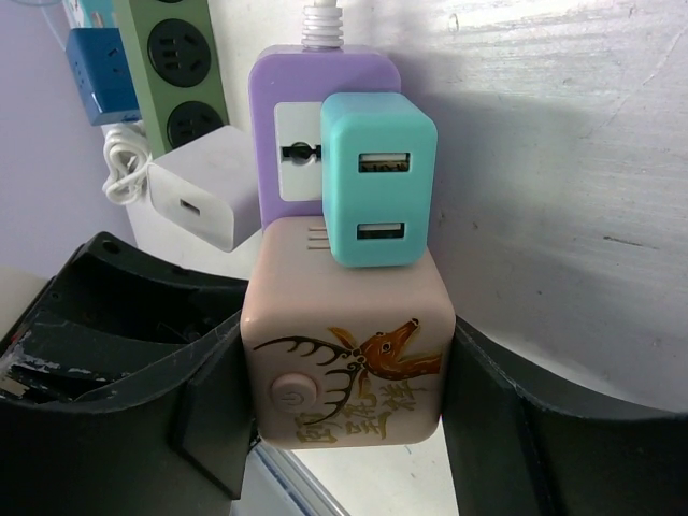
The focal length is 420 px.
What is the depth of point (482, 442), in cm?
9.3
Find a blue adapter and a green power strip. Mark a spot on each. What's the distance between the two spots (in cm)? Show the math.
Blue adapter: at (378, 139), depth ≈ 10.3 cm
Green power strip: at (168, 40), depth ≈ 24.1 cm
Difference in the image plane ≈ 15.0 cm
Depth difference = 24.1 - 10.3 = 13.8 cm
Straight-line distance = sqrt(difference in the image plane^2 + depth difference^2) = sqrt(15.0^2 + 13.8^2) = 20.4 cm
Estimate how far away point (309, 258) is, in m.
0.124
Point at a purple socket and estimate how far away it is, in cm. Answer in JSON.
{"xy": [287, 74], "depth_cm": 12.4}
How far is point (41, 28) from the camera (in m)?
0.571
